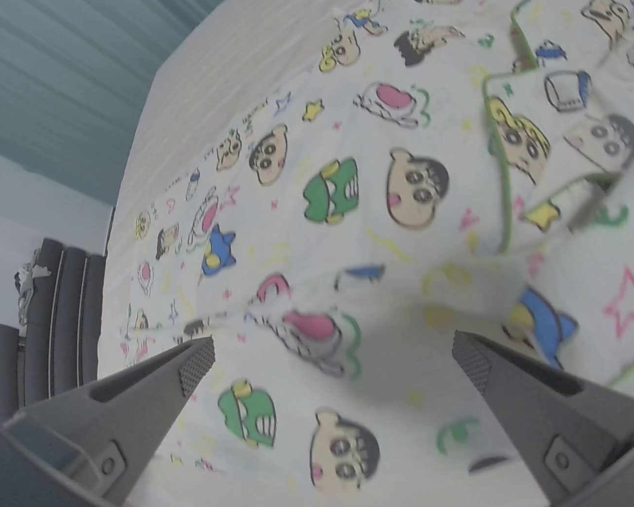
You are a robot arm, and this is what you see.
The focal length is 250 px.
1. Report the depth value at the spot at column 112, row 95. Give it in centimeters. Digits only.
111.5
2. How far back is the spot at column 137, row 279 relative to the spot at column 440, row 363, as seen by the camera? Give it in centimeters. Digits only.
21.7
3. Estimate the distance from the camera to the spot at column 277, row 416. Give it in centimeters. Digits only.
14.0
4. What distance is there between the spot at column 277, row 416 and the spot at column 432, row 305? Give it in centimeters. Digits only.
10.9
5. Camera-to-spot at column 362, row 3 range? Give it in centimeters. Digits only.
21.5
6. From the camera, how far is the spot at column 432, row 305? Give it in centimeters. Digits only.
10.9
7. What's the 3D distance the spot at column 362, row 3 to the spot at column 440, row 363? Give it in centimeters. Digits only.
36.7
